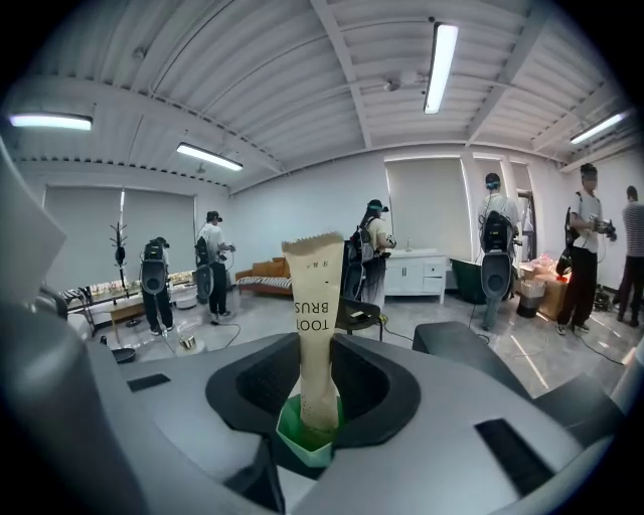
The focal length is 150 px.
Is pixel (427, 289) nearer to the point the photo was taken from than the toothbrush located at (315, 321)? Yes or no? no
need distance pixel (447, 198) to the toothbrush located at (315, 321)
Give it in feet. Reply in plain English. Somewhere around 10.8 feet.
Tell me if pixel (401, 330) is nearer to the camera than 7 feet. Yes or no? yes
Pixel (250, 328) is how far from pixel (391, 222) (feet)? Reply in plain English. Roughly 9.3 feet in a straight line.
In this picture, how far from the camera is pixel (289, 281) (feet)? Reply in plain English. It's roughly 8.9 feet from the lens.
